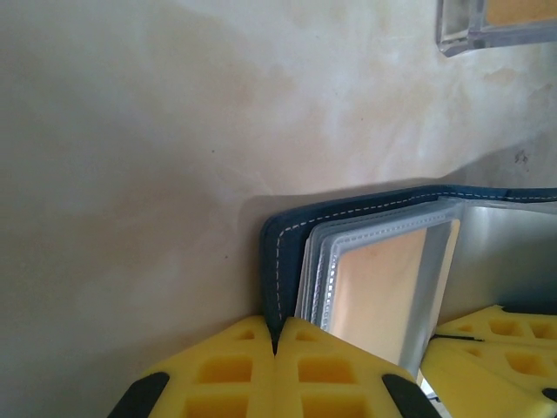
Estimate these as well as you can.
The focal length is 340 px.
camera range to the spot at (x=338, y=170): 4 inches
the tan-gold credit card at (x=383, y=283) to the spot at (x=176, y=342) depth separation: 1 inch
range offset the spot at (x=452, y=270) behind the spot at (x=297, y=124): 2 inches
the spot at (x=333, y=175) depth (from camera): 4 inches
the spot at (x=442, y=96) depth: 4 inches
